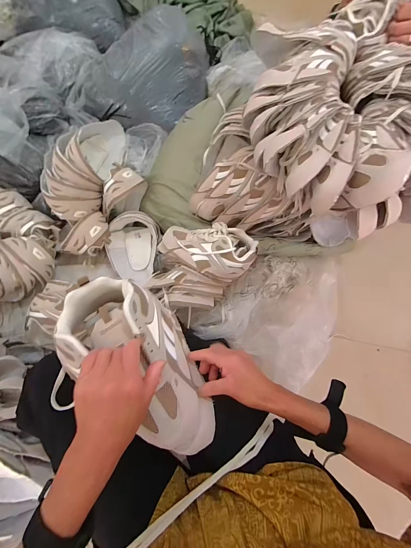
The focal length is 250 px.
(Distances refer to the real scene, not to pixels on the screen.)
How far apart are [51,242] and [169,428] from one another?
690 millimetres

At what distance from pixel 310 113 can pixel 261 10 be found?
1.247m

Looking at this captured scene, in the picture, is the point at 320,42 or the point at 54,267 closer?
the point at 320,42

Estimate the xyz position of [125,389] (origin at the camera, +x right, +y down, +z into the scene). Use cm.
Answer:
(-8.3, 12.1, 26.0)

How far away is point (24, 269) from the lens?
70.5 cm

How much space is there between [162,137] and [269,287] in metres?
0.630

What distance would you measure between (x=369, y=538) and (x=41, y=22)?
5.569 feet

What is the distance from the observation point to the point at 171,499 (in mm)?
371

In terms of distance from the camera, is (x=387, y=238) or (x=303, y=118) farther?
(x=387, y=238)

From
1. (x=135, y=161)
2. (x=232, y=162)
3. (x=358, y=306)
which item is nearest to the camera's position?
(x=232, y=162)

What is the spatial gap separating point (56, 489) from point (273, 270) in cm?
62.7

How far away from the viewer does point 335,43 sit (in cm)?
52.4

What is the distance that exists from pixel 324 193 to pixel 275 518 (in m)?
0.474

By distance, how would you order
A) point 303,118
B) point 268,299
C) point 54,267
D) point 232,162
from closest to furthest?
point 303,118
point 232,162
point 268,299
point 54,267

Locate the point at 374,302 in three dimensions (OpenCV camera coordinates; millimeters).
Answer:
(691, 118, 1022)

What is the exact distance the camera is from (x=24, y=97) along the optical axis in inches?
33.51

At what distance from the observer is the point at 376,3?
563 millimetres

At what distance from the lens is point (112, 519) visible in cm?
36.8

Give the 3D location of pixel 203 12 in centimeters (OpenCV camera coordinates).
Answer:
(-0.8, -123.8, 118.0)

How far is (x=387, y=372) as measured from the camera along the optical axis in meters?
0.736

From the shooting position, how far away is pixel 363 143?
0.447 m

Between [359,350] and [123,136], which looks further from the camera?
[123,136]

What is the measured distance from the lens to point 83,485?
23.6 centimetres
